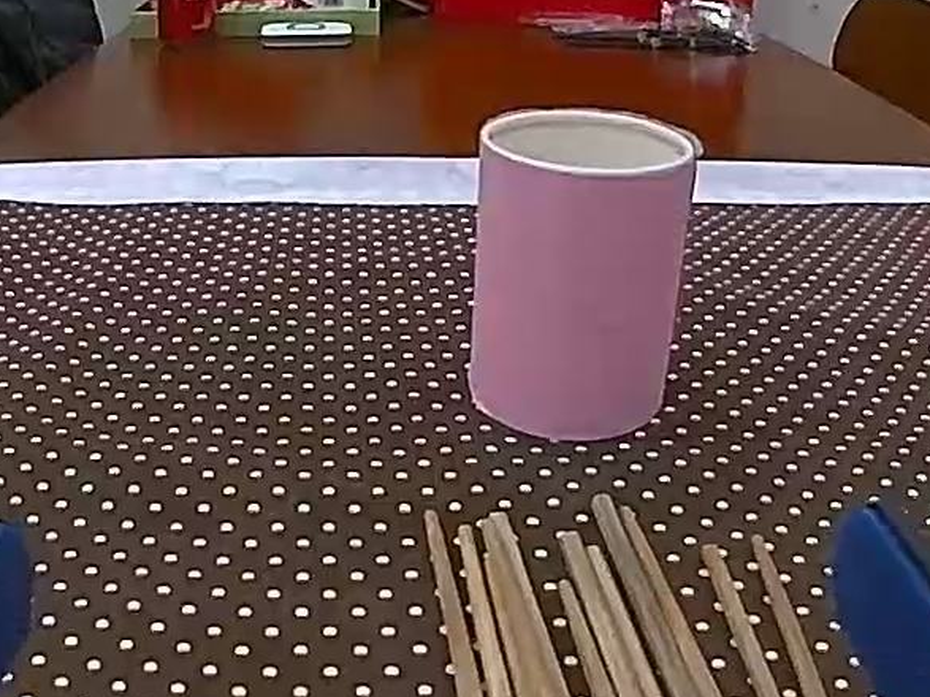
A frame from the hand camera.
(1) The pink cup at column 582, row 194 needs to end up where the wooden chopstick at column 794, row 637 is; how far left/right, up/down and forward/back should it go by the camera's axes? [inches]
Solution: Right 2.3 inches, down 5.4 inches, back 2.7 inches
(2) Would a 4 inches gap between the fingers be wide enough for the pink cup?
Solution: Yes
